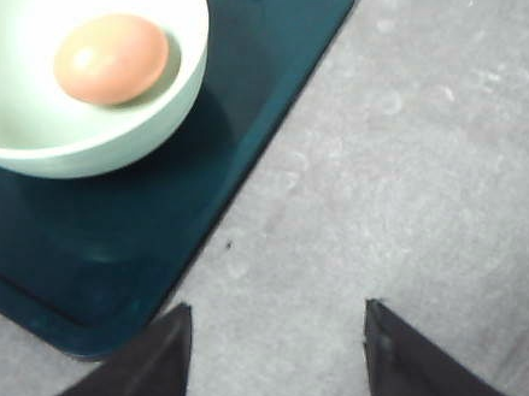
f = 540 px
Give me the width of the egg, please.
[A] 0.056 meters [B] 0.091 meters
A
